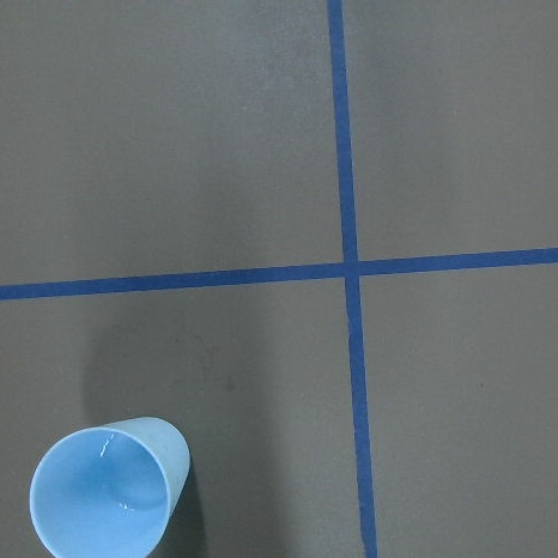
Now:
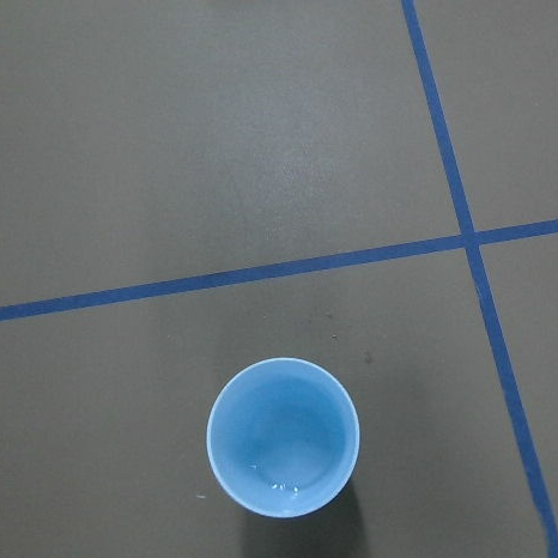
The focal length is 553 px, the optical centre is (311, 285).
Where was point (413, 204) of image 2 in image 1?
[300, 223]
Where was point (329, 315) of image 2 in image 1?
[198, 335]
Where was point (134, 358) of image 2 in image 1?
[6, 359]
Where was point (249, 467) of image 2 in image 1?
[100, 483]
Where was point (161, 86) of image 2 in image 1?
[39, 49]
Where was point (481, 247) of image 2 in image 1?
[362, 278]
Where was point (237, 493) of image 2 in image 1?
[55, 545]
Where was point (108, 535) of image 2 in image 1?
out of view
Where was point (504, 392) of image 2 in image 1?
[356, 429]
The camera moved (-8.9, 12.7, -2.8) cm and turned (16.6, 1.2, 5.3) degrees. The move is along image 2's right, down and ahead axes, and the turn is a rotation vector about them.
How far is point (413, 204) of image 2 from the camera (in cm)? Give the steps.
Same point in image 1: (300, 223)
Lens distortion: small
Corrected for the turn = (300, 223) rotated by (-16.6, -1.2, -5.3) degrees = (290, 386)
Disparity in y = 386 - 204 = 182 px
Pixels from centre = 386 - 285 = 101 px
Depth = (focal length × move down - pixels from centre × move ahead) / disparity = (553 × 12.7 - 101 × (-2.8)) / 182 = (7023.1 - (-282.8)) / 182 = 7305.9 / 182 = 40.1 cm
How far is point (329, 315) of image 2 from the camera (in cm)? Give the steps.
Same point in image 1: (198, 335)
Lens distortion: small
Corrected for the turn = (198, 335) rotated by (-16.6, -1.2, -5.3) degrees = (190, 518)
Disparity in y = 518 - 315 = 203 px
Pixels from centre = 518 - 285 = 233 px
Depth = (focal length × move down - pixels from centre × move ahead) / disparity = (553 × 12.7 - 233 × (-2.8)) / 203 = (7023.1 - (-652.4)) / 203 = 7675.5 / 203 = 37.8 cm
